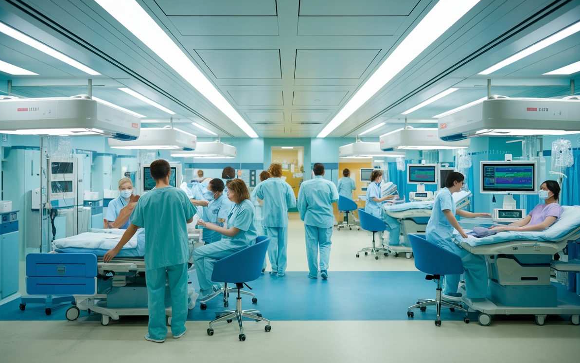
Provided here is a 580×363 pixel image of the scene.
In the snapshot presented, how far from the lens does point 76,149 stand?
6.47 metres

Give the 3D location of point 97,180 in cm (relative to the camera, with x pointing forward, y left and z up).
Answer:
(730, 399, 3)

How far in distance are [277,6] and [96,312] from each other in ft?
11.3

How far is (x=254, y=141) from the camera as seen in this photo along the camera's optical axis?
1068 centimetres

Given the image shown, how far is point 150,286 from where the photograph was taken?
9.93ft

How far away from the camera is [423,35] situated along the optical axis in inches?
109

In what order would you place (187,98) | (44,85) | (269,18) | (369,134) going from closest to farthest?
(269,18) → (44,85) → (187,98) → (369,134)

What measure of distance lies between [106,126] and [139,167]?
1381 millimetres

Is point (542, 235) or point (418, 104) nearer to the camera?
point (542, 235)

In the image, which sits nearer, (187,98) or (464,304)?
(464,304)

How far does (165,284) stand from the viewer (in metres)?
3.14

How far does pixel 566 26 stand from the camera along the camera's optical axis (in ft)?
8.05

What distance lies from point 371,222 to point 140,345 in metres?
4.15

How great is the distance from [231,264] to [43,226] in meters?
2.42

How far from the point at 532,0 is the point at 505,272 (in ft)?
8.08

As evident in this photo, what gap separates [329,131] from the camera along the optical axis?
892 centimetres

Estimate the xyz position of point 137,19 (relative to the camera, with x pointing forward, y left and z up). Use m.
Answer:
(2.49, 1.09, 1.15)

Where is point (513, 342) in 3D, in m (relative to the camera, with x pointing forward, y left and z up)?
(3.07, -1.93, -1.39)

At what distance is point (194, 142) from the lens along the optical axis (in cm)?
616

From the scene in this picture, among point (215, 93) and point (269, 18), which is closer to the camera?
point (269, 18)

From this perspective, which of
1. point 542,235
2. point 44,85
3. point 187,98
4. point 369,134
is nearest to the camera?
point 542,235

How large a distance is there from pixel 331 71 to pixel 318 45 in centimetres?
76

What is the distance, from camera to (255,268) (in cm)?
319
